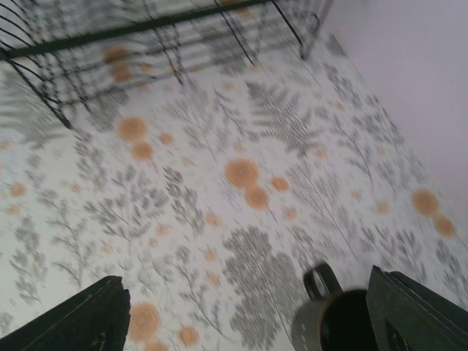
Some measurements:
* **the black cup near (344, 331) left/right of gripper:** right
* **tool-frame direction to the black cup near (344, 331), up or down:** down
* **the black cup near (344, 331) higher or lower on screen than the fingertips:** lower
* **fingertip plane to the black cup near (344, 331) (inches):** 6.8
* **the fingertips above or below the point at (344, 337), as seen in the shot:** above
